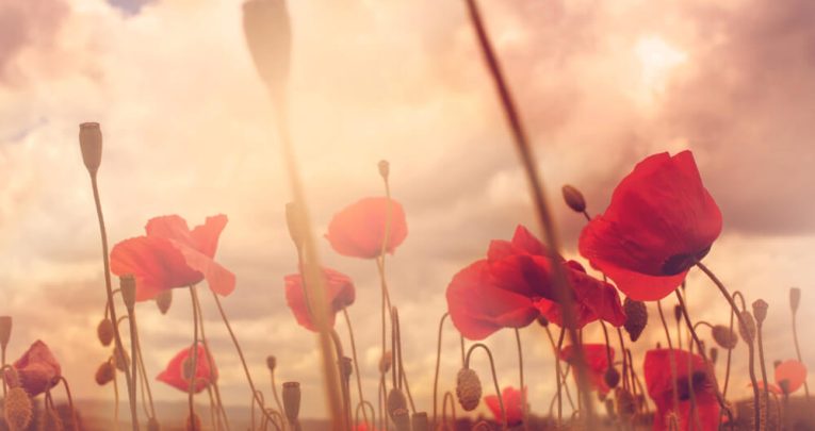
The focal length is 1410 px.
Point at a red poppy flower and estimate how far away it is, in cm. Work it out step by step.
Location: (653, 227)
Opposite edges: (617, 286), (695, 162)
Size in pixels = √((695 − 617)² + (286 − 162)²) = 146 px
Physical size ≈ 5.6 cm
Distance = focal length × physical size ÷ size in pixels = 1410 × 5.6 ÷ 146 = 54.1 cm
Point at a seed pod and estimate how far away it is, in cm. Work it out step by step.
Location: (91, 146)
Opposite edges: (88, 122), (94, 175)
Size in pixels = √((94 − 88)² + (175 − 122)²) = 53 px
Physical size ≈ 1.9 cm
Distance = focal length × physical size ÷ size in pixels = 1410 × 1.9 ÷ 53 = 50.5 cm
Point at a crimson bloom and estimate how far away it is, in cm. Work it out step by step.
Location: (523, 289)
Opposite edges: (449, 289), (617, 294)
Size in pixels = √((617 − 449)² + (294 − 289)²) = 168 px
Physical size ≈ 7.1 cm
Distance = focal length × physical size ÷ size in pixels = 1410 × 7.1 ÷ 168 = 59.6 cm
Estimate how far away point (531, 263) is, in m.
0.567
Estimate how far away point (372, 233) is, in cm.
75.5
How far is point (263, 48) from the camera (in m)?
0.349
